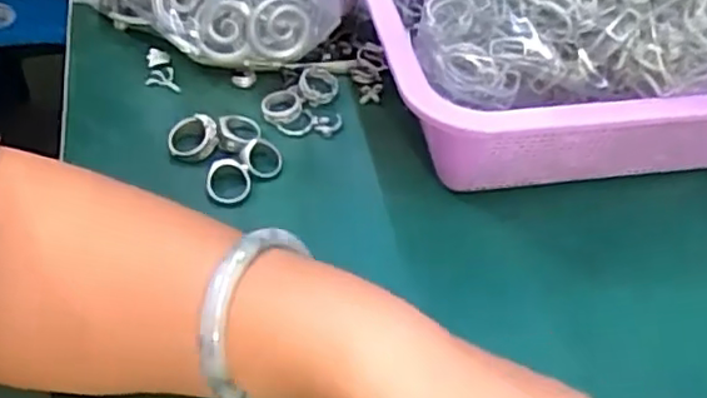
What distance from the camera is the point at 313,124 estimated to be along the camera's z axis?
1.415 ft

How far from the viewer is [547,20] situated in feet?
1.238

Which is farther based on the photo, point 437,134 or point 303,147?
point 303,147

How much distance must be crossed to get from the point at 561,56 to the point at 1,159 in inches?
10.35

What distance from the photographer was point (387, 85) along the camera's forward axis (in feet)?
1.492

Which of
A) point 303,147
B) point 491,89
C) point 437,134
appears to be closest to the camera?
point 437,134

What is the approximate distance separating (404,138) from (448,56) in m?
0.075

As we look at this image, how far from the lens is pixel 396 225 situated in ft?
1.292

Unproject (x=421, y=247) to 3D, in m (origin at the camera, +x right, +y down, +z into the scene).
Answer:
(0.034, 0.025, 0.388)

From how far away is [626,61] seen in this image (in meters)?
0.349

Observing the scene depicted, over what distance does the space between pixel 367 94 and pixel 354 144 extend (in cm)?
4.5

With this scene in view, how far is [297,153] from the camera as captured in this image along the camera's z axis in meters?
0.421

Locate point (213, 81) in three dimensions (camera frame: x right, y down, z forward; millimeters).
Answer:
(-86, -72, 451)

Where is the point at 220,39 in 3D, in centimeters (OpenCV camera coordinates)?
(-7.9, -9.4, 43.6)

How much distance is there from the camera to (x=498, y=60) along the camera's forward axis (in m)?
0.366

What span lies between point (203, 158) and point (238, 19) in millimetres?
89

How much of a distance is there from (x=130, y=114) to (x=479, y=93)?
20.0 cm

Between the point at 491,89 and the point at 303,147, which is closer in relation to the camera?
the point at 491,89

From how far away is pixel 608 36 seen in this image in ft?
1.120

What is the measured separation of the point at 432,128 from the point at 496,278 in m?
0.089

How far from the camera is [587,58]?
35.1cm

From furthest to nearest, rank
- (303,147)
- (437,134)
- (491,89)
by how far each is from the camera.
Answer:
(303,147) → (491,89) → (437,134)
